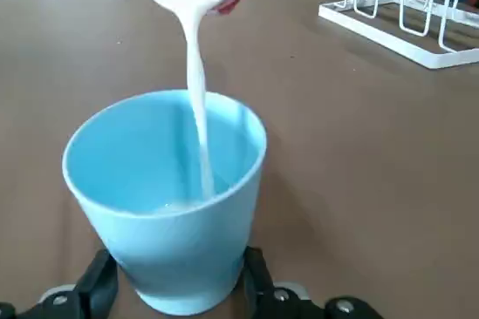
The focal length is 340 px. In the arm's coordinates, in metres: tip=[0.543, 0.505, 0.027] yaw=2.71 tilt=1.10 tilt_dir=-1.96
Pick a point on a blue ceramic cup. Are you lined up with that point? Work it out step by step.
Blue ceramic cup: at (167, 193)
Spot straight below the gripper: (188, 289)
Gap right in the image ≈ -0.007 m
Gap up in the image ≈ 0.035 m
Image right, in the arm's axes = (cos(yaw), sin(yaw)) = (cos(2.71), sin(2.71)) = (-0.908, 0.418)
Image up, in the arm's axes = (-sin(yaw), cos(yaw)) = (-0.418, -0.908)
Move = gap right × image right + gap up × image up = -0.007 × (-0.908, 0.418) + 0.035 × (-0.418, -0.908) = (-0.008, -0.035) m
New position = tip + move = (0.543, 0.505) + (-0.008, -0.035) = (0.535, 0.470) m
Length of the move = √((-0.008)² + (-0.035)²) = 0.036 m
Lined up (within 0.02 m)? 0.036 ≥ 0.02, so no
